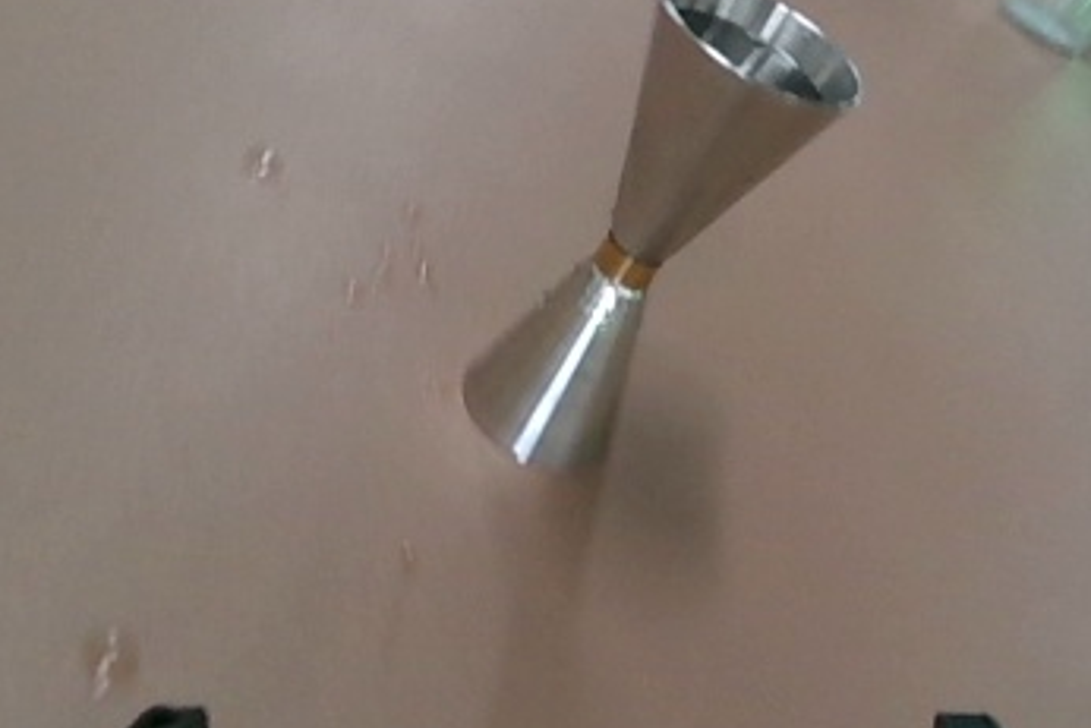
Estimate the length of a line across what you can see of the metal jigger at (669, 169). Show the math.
True size: about 12.3 cm
Edges: (484, 429), (784, 8)
Size in the image = sqrt((784 - 484)^2 + (429 - 8)^2) = 517 px
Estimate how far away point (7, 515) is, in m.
0.221
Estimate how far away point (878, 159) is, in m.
0.547
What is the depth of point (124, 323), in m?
0.268
